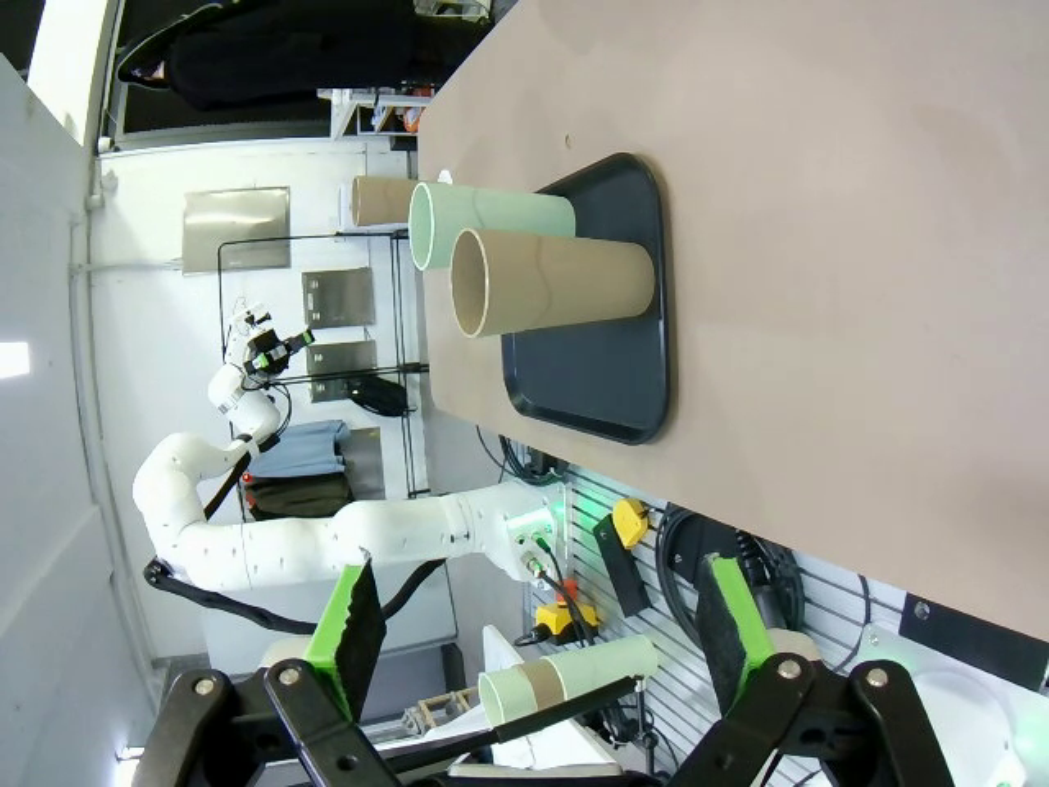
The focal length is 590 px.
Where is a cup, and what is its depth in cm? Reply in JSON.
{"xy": [518, 282], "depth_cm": 42.8}
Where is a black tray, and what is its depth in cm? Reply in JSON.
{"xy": [595, 377], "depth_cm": 60.1}
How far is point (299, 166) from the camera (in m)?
3.879
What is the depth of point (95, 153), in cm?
322.3
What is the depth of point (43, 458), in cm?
267.4
